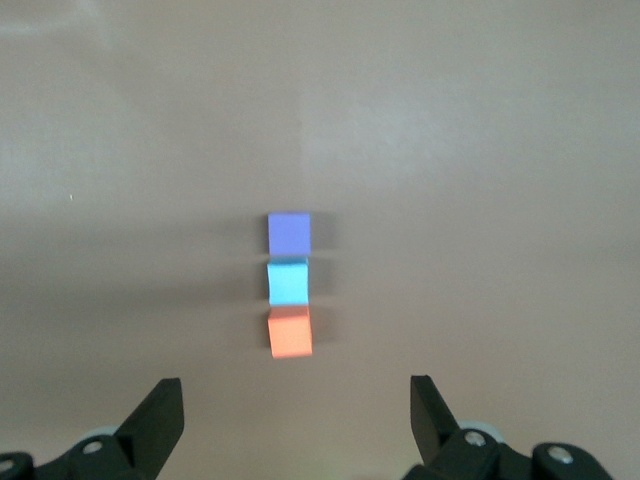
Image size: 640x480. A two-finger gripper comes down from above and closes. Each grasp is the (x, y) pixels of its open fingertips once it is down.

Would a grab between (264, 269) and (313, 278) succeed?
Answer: Yes

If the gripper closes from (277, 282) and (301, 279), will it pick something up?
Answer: No

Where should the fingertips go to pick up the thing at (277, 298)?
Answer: [[265, 281], [314, 280]]

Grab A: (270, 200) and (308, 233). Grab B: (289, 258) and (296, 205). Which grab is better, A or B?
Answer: B

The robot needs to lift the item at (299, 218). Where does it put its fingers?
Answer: [[264, 233], [316, 230]]

